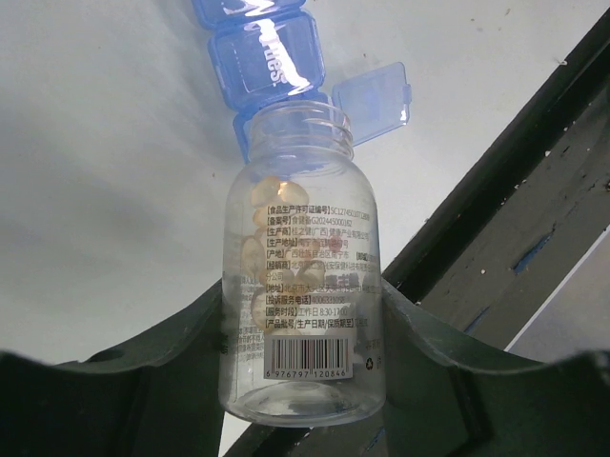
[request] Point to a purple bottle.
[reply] not found
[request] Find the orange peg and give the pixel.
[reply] not in the image
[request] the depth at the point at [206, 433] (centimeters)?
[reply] 9.7 cm
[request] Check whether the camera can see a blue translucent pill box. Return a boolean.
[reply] true
